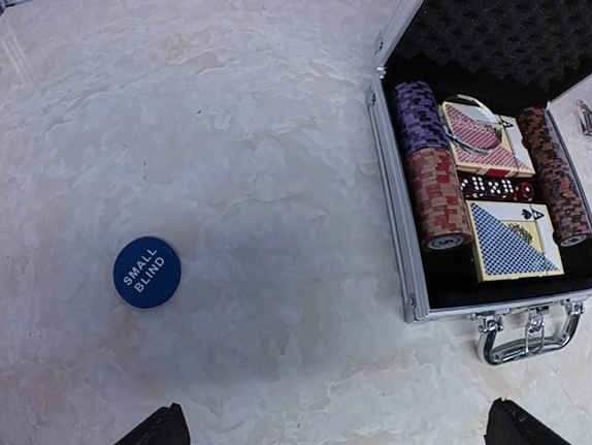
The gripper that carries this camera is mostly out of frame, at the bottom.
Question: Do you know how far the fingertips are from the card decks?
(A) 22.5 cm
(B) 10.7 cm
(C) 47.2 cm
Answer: (A)

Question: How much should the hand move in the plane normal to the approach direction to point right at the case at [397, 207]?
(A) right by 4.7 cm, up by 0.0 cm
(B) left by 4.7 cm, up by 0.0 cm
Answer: (A)

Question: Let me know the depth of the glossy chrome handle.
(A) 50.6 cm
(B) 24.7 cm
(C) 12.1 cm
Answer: (B)

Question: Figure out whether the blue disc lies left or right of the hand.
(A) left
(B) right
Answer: (A)

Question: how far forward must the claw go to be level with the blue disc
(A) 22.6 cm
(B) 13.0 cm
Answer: (B)

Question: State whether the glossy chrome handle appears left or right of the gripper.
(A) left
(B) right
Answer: (B)

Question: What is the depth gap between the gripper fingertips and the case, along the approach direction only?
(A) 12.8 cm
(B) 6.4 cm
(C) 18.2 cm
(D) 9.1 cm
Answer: (C)

